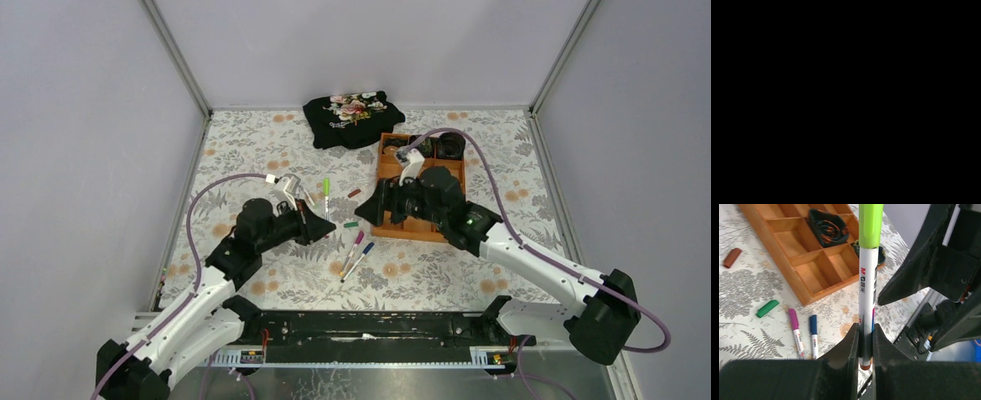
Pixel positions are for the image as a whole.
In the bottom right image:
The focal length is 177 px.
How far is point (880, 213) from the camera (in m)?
0.080
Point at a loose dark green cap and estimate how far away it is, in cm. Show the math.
Location: (767, 308)
Endpoints: (757, 316), (776, 300)
Size in pixels = sqrt((776 - 757)^2 + (316 - 300)^2) = 25 px
Real size ≈ 4.2 cm
Distance from the camera = focal length * real size / size in pixels = 177 * 4.2 / 25 = 29.7 cm
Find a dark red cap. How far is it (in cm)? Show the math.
Location: (732, 257)
Endpoints: (724, 267), (738, 248)
Size in pixels = sqrt((738 - 724)^2 + (267 - 248)^2) = 24 px
Real size ≈ 4.3 cm
Distance from the camera = focal length * real size / size in pixels = 177 * 4.3 / 24 = 31.7 cm
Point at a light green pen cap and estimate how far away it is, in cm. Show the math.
Location: (871, 225)
Endpoints: (859, 226), (881, 226)
Size in pixels = 881 - 859 = 22 px
Real size ≈ 1.1 cm
Distance from the camera = focal length * real size / size in pixels = 177 * 1.1 / 22 = 8.9 cm
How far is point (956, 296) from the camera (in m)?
0.186
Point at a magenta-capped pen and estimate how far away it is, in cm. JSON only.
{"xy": [795, 328], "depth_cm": 32.8}
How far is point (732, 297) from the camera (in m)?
0.292
